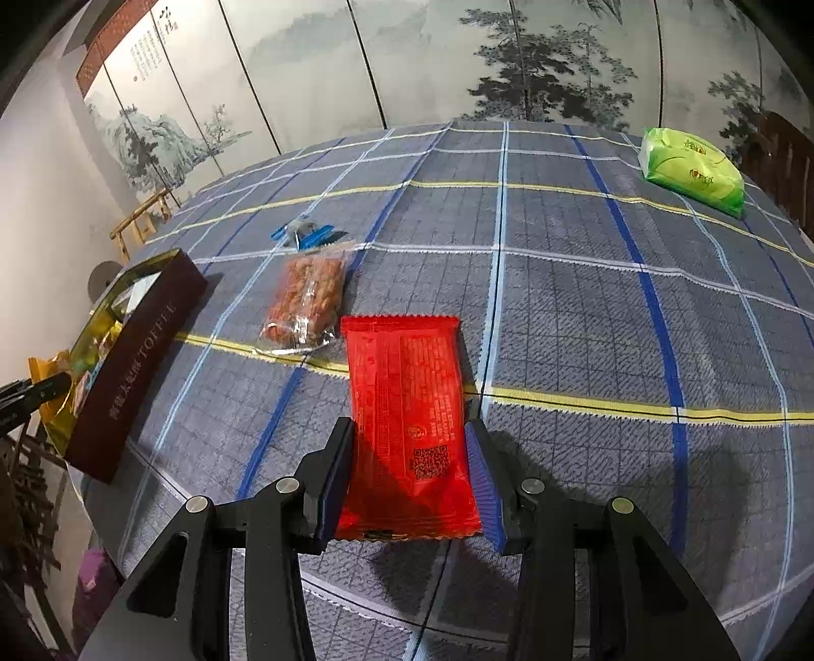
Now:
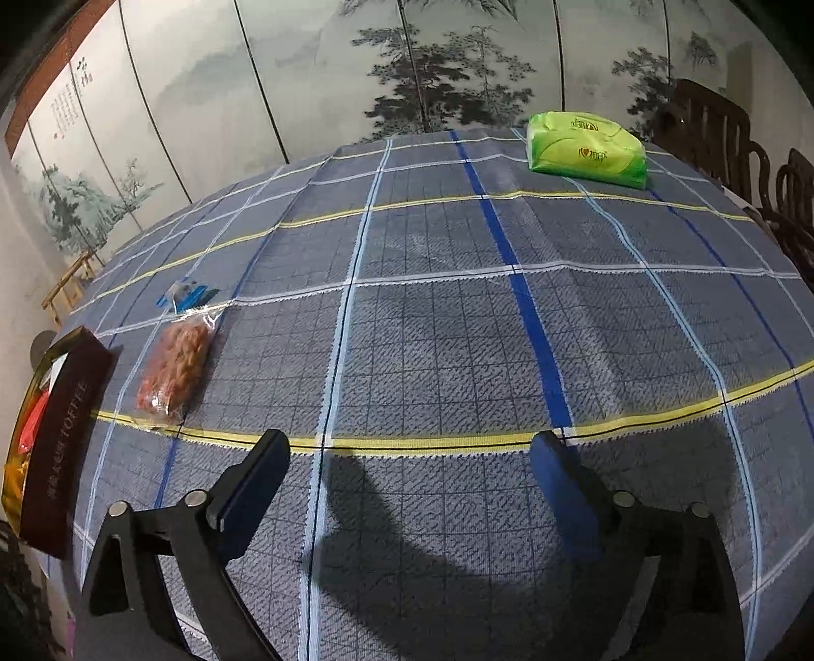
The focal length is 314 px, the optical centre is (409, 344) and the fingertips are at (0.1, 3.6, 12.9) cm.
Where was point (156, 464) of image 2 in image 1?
[268, 393]
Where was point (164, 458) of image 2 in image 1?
[279, 387]
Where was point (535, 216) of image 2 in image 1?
[654, 224]
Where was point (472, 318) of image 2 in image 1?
[611, 303]
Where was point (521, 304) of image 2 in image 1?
[648, 299]
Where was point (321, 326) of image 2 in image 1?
[473, 283]
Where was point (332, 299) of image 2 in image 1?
[482, 260]
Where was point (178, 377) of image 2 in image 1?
[320, 302]
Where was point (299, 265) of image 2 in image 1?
[439, 223]
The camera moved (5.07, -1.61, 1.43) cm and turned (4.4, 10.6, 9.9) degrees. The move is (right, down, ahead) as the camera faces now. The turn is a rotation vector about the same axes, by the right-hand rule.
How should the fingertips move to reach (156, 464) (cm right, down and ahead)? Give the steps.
Same point in image 1: (268, 393)
Lens distortion: too large to triangulate
Depth by eye ~ 13.6 cm
Right of the camera ~ -15.6 cm
Down from the camera ~ 7.4 cm
From the fingertips = (right, down, depth) - fingertips = (-15.6, 7.4, 13.6) - (0.1, 3.6, 12.9) = (-15.7, 3.8, 0.7) cm
Between the fingers? no
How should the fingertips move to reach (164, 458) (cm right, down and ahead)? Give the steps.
Same point in image 1: (279, 387)
Lens distortion: too large to triangulate
Depth by eye ~ 13.8 cm
Right of the camera ~ -14.9 cm
Down from the camera ~ 7.0 cm
From the fingertips = (right, down, depth) - fingertips = (-14.9, 7.0, 13.8) - (0.1, 3.6, 12.9) = (-15.0, 3.4, 0.9) cm
Between the fingers? no
